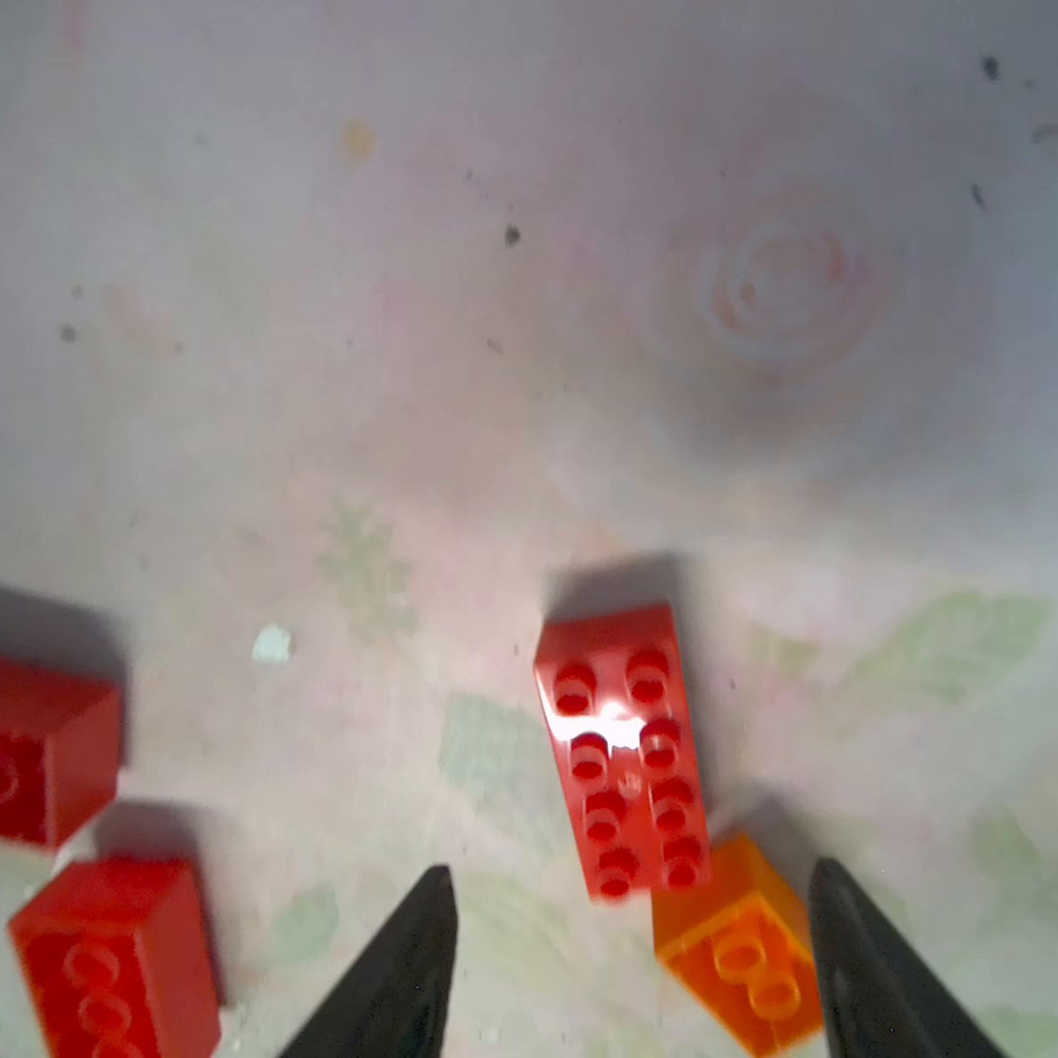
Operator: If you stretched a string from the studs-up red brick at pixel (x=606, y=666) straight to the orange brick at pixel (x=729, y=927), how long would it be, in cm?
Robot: It's about 7.7 cm.
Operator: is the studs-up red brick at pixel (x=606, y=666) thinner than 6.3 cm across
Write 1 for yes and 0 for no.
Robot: 1
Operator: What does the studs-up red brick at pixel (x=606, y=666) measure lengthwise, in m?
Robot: Looks like 0.061 m.
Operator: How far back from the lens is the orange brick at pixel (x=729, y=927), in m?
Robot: Looks like 0.151 m.
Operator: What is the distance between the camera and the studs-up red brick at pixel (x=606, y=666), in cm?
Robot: Depth: 12.6 cm.
